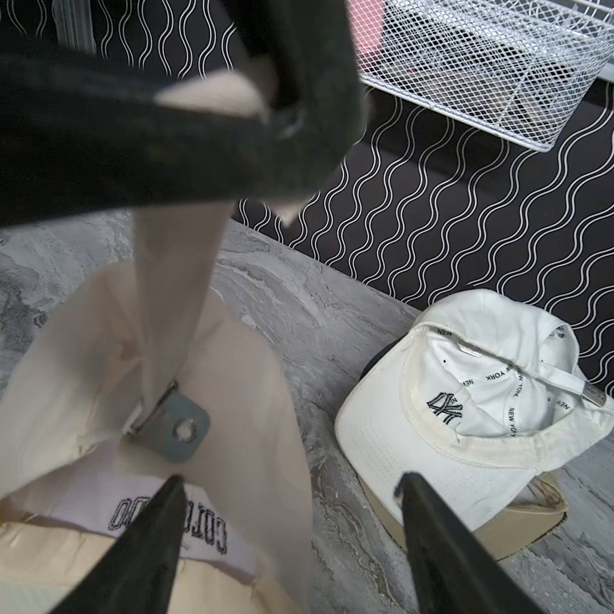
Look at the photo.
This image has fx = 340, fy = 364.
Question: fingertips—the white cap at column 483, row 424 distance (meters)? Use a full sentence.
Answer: The fingertips are 0.347 m from the white cap at column 483, row 424.

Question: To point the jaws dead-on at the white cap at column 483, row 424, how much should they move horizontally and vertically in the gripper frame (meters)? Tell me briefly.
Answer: Move 0.199 m right and 0.188 m down.

